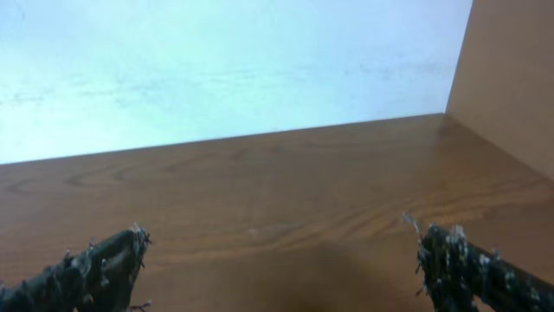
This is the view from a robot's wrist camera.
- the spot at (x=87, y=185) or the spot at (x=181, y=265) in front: The spot at (x=181, y=265).
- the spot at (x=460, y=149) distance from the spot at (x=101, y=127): 779 mm.
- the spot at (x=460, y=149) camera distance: 587 mm.
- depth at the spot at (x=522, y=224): 411 mm.
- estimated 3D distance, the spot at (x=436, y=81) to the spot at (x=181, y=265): 693 mm.
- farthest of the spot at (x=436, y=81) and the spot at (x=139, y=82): The spot at (x=436, y=81).
